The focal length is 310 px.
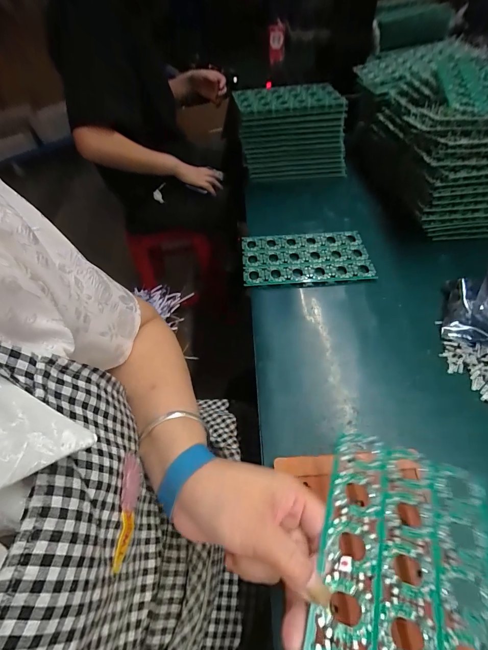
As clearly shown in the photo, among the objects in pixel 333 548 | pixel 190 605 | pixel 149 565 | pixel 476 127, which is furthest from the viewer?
pixel 476 127

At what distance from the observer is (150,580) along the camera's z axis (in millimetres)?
244

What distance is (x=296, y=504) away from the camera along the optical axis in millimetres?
228

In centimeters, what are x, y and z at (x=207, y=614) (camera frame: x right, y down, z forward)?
(-3.5, 27.8, 29.8)

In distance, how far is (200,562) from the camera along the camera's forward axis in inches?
11.85

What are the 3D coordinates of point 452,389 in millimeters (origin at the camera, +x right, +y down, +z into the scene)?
(240, 74, 359)

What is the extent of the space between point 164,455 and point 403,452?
20.0 cm

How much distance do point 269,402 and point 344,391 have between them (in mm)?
91

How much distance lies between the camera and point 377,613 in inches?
7.77

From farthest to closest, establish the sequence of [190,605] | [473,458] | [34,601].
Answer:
[473,458], [190,605], [34,601]

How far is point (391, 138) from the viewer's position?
638mm

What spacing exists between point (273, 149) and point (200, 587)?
2.409 feet

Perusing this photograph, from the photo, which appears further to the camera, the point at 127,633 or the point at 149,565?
the point at 149,565

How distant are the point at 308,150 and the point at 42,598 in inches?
30.90

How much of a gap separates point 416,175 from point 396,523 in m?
0.488

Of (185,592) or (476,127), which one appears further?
(476,127)

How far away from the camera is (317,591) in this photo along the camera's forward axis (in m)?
0.195

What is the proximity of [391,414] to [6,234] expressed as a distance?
377mm

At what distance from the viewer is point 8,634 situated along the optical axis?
137 millimetres

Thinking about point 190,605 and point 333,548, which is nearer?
point 333,548

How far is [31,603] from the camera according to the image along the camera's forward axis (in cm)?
14.4

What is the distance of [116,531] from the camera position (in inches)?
8.19

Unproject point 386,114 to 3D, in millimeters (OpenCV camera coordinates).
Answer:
(288, -426, 628)
